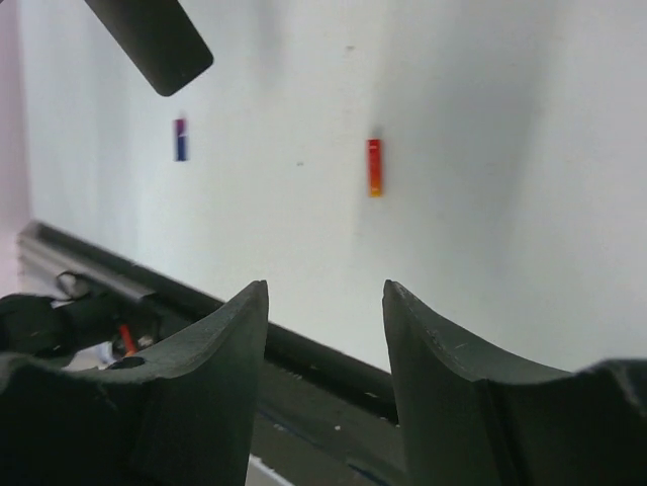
front-most of the point at (98, 130), the point at (555, 78) ... point at (555, 78)
depth margin the point at (589, 76) over the point at (211, 457) (inches) ... 5.7
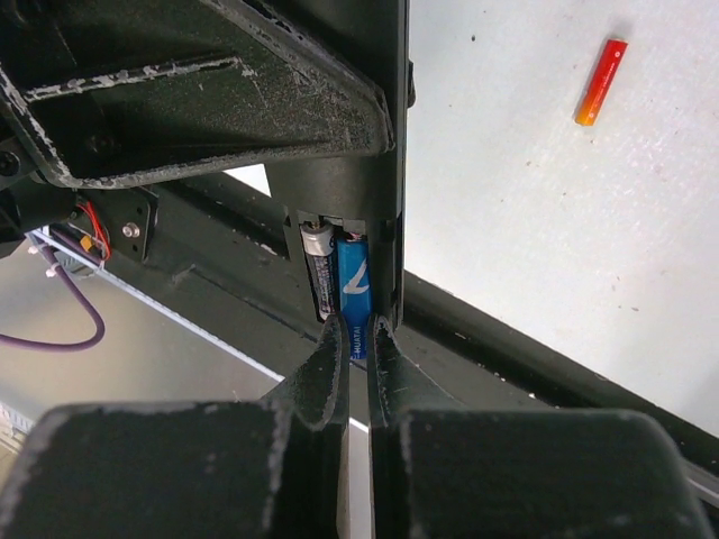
front-most of the point at (214, 140), the point at (9, 272) ... point at (214, 140)
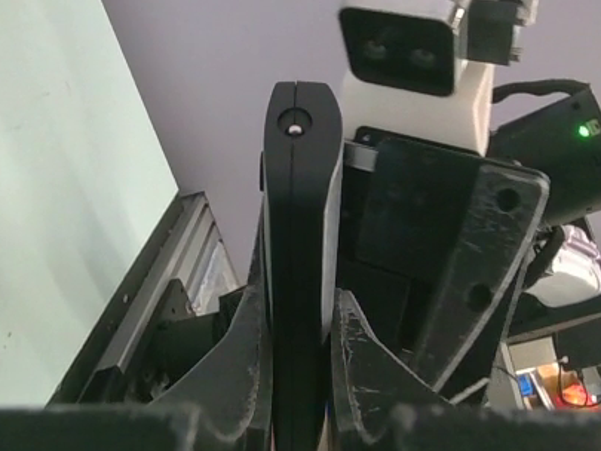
front-most of the point at (144, 199), the point at (428, 202) ... point at (428, 202)
